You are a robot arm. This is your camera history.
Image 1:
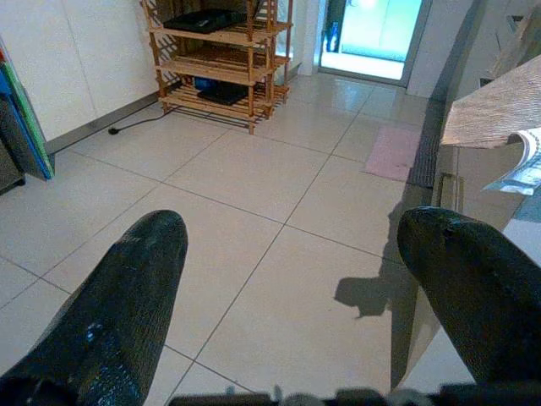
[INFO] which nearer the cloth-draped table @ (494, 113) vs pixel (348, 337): cloth-draped table @ (494, 113)
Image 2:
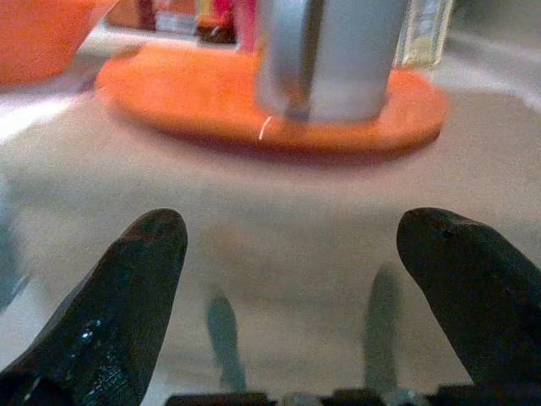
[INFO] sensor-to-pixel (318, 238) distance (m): 0.141
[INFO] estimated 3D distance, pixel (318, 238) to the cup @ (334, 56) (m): 0.082
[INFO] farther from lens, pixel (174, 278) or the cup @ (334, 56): cup @ (334, 56)
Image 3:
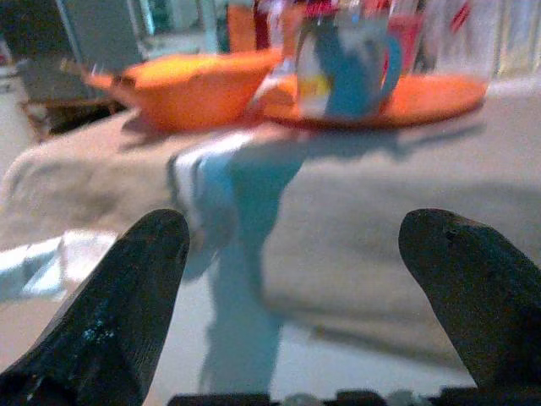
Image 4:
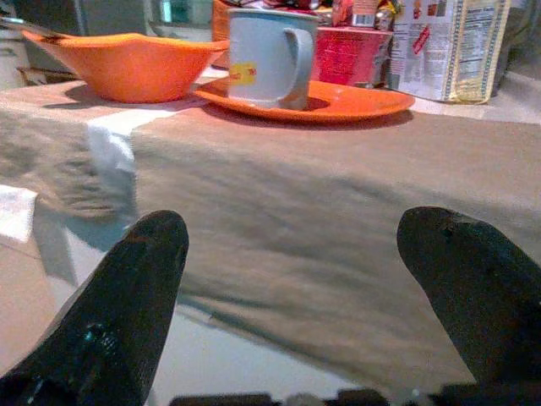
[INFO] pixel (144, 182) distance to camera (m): 0.265
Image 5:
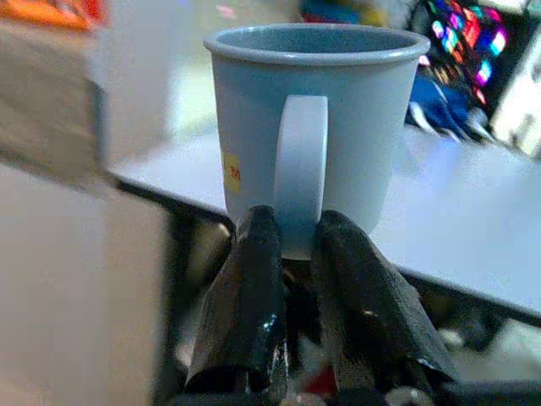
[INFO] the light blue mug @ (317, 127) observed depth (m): 0.089
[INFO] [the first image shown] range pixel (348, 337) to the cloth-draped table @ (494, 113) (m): 0.721
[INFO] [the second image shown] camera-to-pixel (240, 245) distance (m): 0.148
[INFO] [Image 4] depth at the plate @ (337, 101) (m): 0.387
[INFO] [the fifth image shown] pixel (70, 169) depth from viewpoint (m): 0.474
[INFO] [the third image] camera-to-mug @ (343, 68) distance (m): 0.277
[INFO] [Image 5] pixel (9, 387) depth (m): 0.823
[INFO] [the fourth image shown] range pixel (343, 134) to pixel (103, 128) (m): 0.192
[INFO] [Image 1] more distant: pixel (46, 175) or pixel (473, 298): pixel (46, 175)
